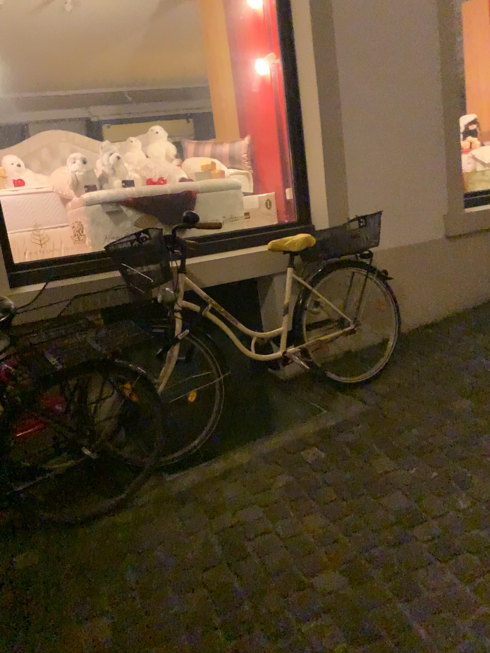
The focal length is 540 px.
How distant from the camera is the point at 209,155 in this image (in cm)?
321

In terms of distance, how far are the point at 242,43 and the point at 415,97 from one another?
4.01ft

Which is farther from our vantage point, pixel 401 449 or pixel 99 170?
pixel 99 170

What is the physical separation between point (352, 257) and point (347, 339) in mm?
462

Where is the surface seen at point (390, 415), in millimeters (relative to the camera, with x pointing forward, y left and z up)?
(2701, -733, -482)

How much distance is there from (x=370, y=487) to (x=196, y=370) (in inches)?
48.4

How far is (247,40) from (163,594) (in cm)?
339

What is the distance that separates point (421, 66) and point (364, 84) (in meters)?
0.47

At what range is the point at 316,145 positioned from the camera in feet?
10.6

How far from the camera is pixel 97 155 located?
288 cm

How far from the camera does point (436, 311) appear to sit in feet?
12.6

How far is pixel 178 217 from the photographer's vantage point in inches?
123

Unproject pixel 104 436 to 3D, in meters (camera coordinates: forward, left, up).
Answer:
(2.22, 0.57, -0.48)

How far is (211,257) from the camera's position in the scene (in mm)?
2963

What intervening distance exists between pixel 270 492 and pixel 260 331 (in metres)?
1.15

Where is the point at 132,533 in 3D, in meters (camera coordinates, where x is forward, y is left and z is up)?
(2.11, 0.43, -0.83)

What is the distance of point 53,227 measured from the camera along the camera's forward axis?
2809 mm

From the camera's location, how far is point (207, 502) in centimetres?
223

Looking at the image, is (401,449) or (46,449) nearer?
(46,449)

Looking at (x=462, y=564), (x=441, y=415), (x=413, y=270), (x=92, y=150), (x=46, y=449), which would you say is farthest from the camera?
(x=413, y=270)

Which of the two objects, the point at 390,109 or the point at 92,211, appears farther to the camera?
the point at 390,109

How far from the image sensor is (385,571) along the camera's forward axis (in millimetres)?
1733

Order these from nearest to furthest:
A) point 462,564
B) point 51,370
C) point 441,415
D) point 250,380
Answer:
point 462,564 → point 51,370 → point 441,415 → point 250,380
